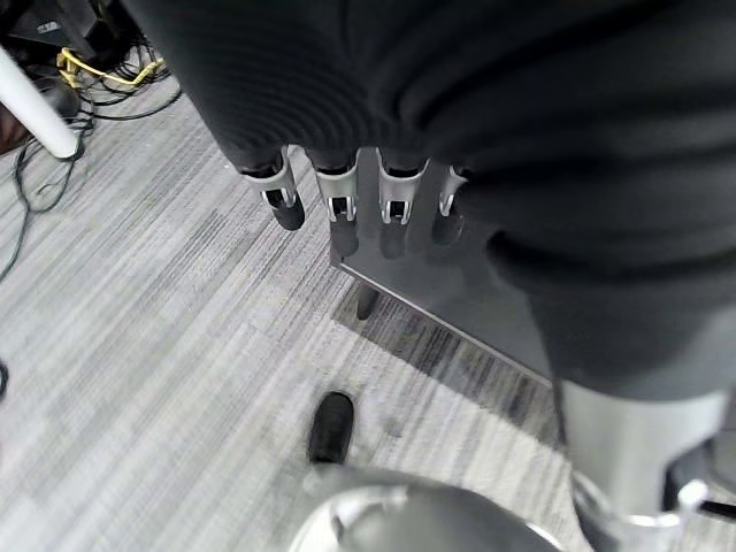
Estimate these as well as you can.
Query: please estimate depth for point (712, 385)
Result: 0.071 m.
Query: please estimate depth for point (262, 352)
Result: 0.621 m.
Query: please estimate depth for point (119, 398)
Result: 0.584 m.
